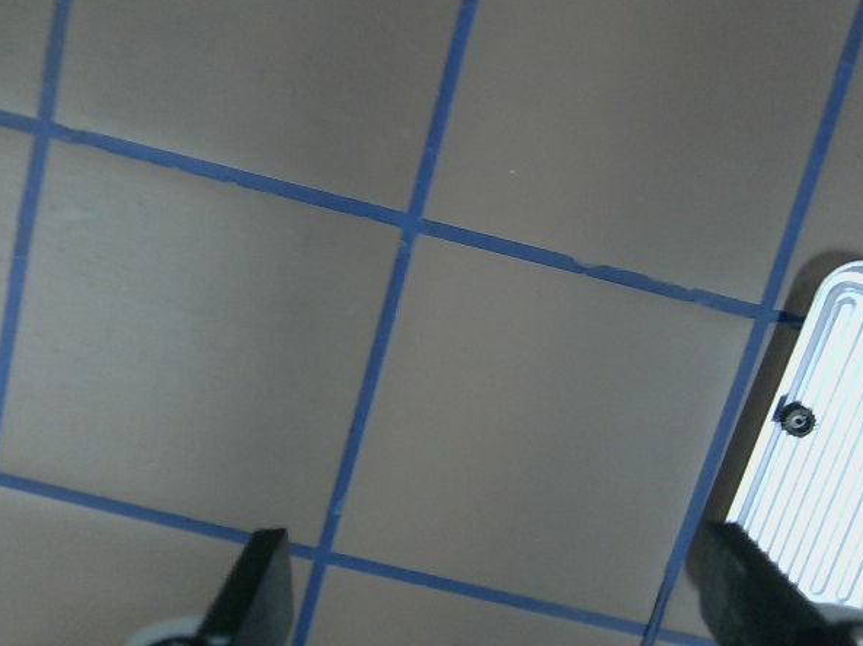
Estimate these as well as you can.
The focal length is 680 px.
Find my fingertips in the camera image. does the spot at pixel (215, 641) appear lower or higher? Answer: lower
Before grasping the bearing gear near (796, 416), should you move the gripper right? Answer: yes
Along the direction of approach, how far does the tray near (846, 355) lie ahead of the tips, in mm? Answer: 289
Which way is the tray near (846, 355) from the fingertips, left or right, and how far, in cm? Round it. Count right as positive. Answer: 26
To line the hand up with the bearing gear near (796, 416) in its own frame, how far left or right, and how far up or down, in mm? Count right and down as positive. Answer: [222, 53]
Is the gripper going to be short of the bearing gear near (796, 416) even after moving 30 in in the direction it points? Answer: no
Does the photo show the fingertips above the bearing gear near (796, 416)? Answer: no
